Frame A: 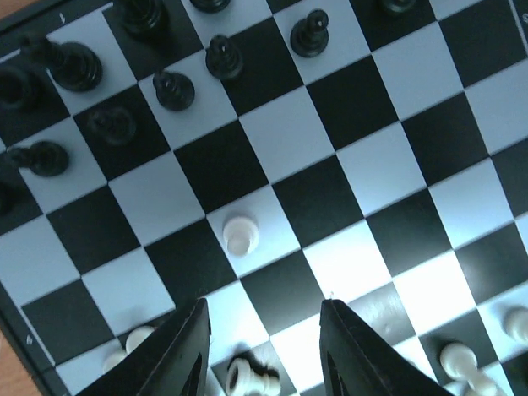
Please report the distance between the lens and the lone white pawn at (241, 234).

~0.143m

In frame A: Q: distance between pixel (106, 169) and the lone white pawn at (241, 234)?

~0.065m

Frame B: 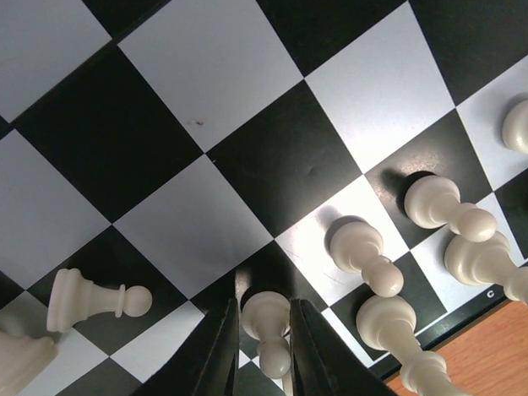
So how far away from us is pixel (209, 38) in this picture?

~0.077m

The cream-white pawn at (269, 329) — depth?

~0.091m

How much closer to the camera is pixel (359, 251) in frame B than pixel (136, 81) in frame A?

0.046m

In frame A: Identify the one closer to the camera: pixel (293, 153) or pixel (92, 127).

pixel (92, 127)

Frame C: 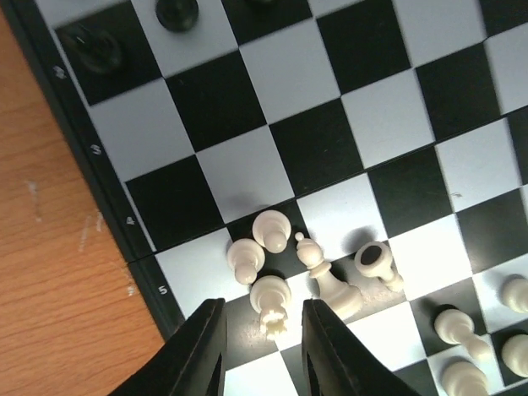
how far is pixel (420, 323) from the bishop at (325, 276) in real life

~0.056m

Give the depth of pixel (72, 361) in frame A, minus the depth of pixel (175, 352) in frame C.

0.088m

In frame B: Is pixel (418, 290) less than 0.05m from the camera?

no

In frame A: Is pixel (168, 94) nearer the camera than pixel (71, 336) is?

yes

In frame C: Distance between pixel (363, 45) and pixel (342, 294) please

~0.100m

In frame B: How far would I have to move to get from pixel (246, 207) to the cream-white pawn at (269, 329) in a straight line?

~0.035m

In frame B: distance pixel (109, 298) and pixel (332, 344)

~0.059m

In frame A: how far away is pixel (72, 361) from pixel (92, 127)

~0.110m

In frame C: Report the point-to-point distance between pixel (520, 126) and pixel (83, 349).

~0.227m

